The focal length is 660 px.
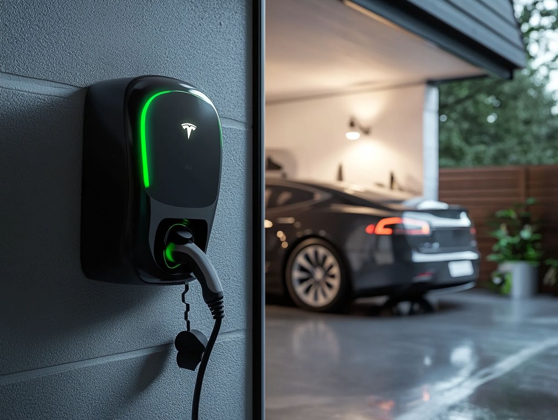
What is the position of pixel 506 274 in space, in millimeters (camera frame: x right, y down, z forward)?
(2660, 751, 7672)

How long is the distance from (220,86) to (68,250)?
662 mm

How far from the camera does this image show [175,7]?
1739mm

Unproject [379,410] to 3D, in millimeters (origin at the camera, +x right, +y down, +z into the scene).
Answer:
(449, 900, 2934)

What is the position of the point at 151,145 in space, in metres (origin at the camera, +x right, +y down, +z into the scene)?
(-0.28, -0.14, 1.42)

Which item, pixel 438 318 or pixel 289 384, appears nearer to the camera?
pixel 289 384

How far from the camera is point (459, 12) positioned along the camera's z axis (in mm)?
5312

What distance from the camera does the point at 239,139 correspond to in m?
1.93

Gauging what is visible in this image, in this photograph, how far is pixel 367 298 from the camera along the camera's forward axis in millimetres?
6473

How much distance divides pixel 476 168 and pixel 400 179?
1668 mm

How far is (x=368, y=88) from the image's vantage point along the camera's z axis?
775cm

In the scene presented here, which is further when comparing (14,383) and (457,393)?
(457,393)

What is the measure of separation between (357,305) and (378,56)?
2.43 meters

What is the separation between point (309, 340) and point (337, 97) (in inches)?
165

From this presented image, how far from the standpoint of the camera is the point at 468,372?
3.70m

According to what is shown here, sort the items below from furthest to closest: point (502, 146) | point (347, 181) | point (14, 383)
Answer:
1. point (502, 146)
2. point (347, 181)
3. point (14, 383)

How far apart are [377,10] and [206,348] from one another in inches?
108

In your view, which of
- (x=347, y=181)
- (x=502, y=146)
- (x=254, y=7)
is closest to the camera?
(x=254, y=7)

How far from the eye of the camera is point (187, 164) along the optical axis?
1473mm

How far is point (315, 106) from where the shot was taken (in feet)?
27.0

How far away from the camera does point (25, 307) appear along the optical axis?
1389mm

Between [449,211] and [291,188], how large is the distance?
1.44 metres
